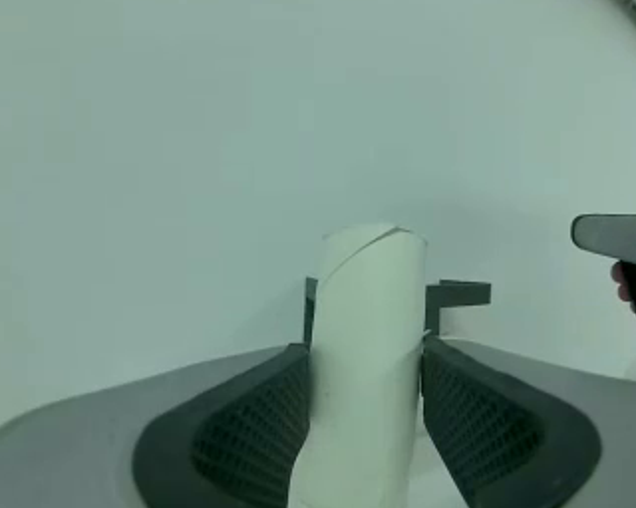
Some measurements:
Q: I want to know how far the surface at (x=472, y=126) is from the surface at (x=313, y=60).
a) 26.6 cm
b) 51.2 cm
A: a
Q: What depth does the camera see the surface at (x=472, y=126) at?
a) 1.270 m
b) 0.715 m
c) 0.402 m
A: c
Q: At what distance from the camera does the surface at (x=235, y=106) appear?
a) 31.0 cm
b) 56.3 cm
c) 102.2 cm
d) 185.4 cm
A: a
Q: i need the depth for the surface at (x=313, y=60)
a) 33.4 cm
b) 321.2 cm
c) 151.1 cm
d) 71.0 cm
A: a
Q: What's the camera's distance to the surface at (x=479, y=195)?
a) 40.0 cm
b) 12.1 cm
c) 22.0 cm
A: a
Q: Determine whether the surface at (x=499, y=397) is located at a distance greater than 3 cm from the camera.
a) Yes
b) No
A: a
